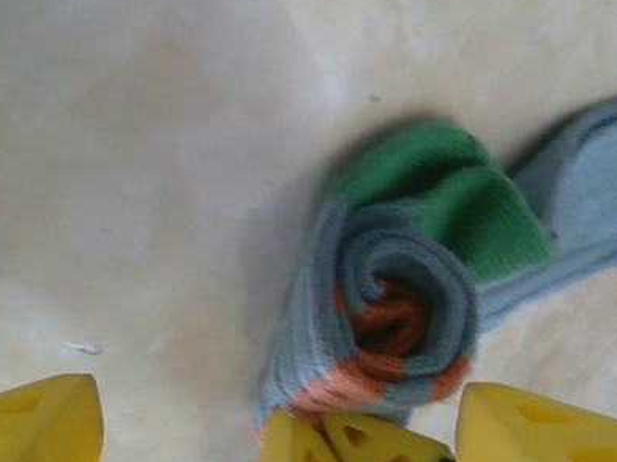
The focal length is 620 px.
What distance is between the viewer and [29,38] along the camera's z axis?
88mm

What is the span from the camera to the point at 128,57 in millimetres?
99

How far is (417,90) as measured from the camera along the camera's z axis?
0.143 metres

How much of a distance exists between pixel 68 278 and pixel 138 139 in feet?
0.108

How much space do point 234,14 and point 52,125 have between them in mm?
36

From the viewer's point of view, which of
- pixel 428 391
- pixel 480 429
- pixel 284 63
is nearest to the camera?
pixel 480 429

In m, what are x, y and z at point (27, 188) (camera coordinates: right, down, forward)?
(-0.048, -0.007, 0.104)

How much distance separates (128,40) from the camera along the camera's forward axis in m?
0.097

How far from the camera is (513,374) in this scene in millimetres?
310

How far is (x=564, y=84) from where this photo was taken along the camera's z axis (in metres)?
0.175

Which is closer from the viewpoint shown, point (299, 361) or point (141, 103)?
point (141, 103)

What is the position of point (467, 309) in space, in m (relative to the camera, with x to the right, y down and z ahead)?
(0.037, 0.018, 0.147)

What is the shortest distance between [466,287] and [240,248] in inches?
2.08

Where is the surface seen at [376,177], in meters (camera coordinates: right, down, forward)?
(0.015, -0.012, 0.144)

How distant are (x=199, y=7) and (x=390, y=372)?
0.088 m

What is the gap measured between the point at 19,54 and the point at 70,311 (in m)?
0.058

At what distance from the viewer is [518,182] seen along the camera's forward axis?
191 millimetres

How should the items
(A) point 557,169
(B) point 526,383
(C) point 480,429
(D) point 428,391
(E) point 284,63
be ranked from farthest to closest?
1. (B) point 526,383
2. (A) point 557,169
3. (D) point 428,391
4. (E) point 284,63
5. (C) point 480,429

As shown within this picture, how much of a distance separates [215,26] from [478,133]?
0.290 ft

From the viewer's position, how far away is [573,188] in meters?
0.195

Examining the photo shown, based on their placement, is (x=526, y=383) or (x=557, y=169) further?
(x=526, y=383)

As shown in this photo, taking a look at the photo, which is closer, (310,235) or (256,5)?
(256,5)

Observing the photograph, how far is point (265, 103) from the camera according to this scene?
12.0 centimetres
